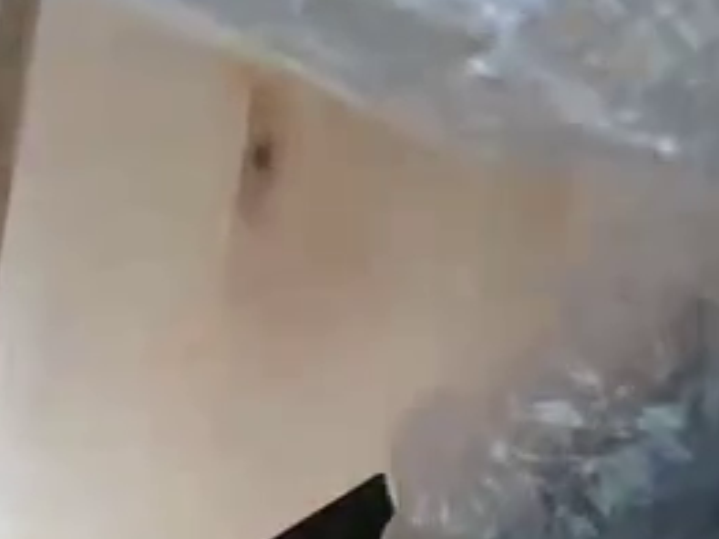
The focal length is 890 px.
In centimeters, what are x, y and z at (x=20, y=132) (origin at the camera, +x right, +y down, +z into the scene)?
(-5.2, -2.1, 15.5)

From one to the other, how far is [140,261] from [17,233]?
0.021m

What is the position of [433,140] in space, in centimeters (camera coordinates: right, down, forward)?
(1.1, -1.8, 12.9)

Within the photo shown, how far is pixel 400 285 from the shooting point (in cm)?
13.2

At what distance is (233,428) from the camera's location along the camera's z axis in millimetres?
143

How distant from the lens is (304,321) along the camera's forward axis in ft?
0.454

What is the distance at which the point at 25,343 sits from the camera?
6.08 inches

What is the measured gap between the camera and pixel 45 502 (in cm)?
15.3

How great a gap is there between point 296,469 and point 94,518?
0.118 ft

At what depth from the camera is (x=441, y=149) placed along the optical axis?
0.128 metres

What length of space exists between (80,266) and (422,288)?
0.057 metres

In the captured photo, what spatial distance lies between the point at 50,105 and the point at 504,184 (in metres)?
0.075

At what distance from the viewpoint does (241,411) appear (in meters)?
0.142

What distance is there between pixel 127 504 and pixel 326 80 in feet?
0.243

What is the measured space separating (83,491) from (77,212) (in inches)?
1.76

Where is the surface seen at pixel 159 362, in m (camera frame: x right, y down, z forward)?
(-0.031, 0.015, 0.147)

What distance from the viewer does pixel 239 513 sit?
142 millimetres

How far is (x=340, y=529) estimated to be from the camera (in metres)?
0.088
